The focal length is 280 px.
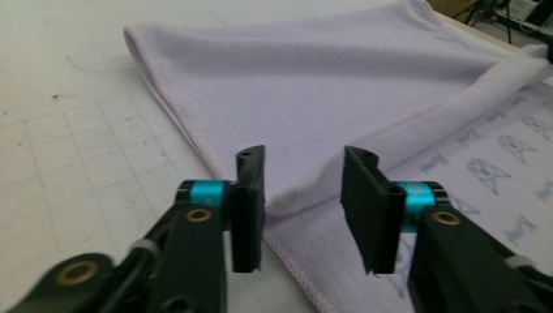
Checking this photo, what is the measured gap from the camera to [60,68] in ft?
0.67

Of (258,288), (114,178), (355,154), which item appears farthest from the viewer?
(114,178)

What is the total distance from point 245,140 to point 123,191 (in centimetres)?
7.5

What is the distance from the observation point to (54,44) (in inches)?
8.78

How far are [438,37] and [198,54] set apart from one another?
1.033 ft

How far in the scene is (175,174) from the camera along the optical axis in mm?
155

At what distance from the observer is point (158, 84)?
20.2cm

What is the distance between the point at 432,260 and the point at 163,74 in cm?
20.3

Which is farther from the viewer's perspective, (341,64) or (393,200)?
(341,64)

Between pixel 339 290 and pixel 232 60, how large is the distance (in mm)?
183

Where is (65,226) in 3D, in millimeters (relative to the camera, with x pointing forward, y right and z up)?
(126, -95, -32)

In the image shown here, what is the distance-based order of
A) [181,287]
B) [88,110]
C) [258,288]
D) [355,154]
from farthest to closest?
[88,110], [258,288], [355,154], [181,287]

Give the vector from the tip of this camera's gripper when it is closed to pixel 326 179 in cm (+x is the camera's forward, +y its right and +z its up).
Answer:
(4.4, 1.8, -0.7)

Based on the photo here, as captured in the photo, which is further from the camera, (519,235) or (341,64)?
(341,64)

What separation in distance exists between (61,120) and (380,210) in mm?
187

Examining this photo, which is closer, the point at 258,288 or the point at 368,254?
the point at 368,254

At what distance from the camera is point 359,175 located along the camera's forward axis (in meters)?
0.09

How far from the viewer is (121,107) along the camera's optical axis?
0.609 feet

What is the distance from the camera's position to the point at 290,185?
142 mm

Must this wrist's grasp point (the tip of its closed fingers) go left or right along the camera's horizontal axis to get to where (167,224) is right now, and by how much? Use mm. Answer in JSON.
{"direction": "left", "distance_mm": 37}

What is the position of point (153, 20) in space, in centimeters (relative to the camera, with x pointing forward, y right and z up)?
(27.9, -12.2, 13.5)

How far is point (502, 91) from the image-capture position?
244 millimetres

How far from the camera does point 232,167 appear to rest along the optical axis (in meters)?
0.16

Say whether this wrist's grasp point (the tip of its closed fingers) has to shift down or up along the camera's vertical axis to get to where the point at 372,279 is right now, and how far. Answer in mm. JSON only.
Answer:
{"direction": "down", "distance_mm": 50}

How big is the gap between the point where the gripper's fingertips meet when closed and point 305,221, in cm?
4.1

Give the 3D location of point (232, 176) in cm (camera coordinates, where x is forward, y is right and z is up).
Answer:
(15.5, -2.3, -1.2)

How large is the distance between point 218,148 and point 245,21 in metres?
0.20
